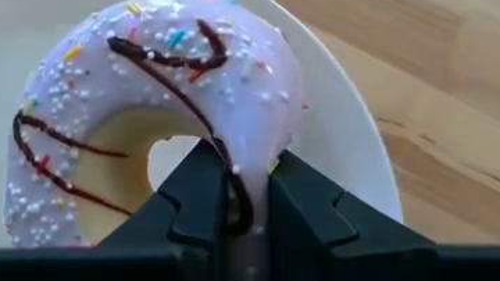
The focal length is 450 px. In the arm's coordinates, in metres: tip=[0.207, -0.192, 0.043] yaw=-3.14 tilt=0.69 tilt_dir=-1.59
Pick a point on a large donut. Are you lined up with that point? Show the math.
Large donut: pixel (161, 102)
Spot straight below the gripper: (239, 152)
Offset right in the picture ~ -0.018 m
Offset up in the picture ~ 0.007 m
Picture right, in the arm's axes = (cos(yaw), sin(yaw)) = (cos(-3.14), sin(-3.14)) = (-1.000, -0.002)
Picture up, in the arm's axes = (-sin(yaw), cos(yaw)) = (0.002, -1.000)
Move = offset right * picture right + offset up * picture up = -0.018 * (-1.000, -0.002) + 0.007 * (0.002, -1.000) = (0.018, -0.007) m
Goal = tip + move = (0.207, -0.192) + (0.018, -0.007) = (0.225, -0.199) m
Length of the move = sqrt(0.018**2 + (-0.007)**2) = 0.019 m
Lined up (within 0.02 m)? 0.019 < 0.02, so yes
